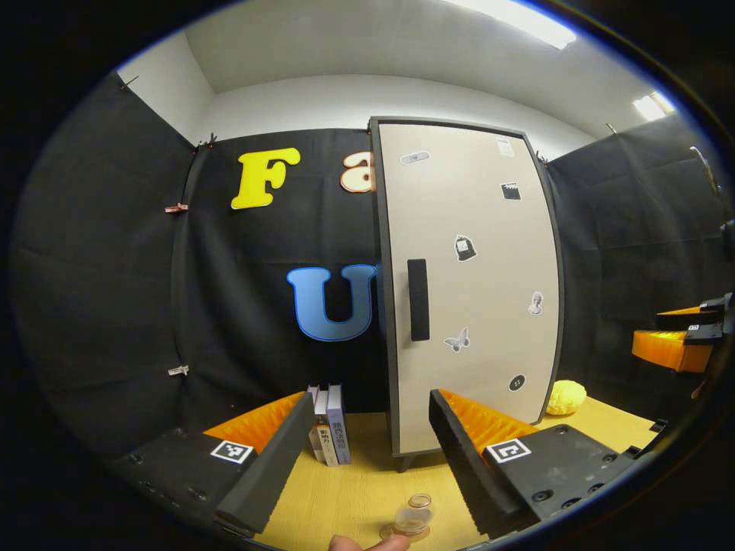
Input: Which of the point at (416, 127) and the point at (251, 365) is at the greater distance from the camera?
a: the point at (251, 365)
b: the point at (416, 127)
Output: a
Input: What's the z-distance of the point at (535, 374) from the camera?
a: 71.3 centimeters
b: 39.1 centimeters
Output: b
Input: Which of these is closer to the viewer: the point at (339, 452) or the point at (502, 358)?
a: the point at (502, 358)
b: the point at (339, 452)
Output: a
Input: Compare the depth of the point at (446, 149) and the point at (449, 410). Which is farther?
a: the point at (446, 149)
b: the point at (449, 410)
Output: a
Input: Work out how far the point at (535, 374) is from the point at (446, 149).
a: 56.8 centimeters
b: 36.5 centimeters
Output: a
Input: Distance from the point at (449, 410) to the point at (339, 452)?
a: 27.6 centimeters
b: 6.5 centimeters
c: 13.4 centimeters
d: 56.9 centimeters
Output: d
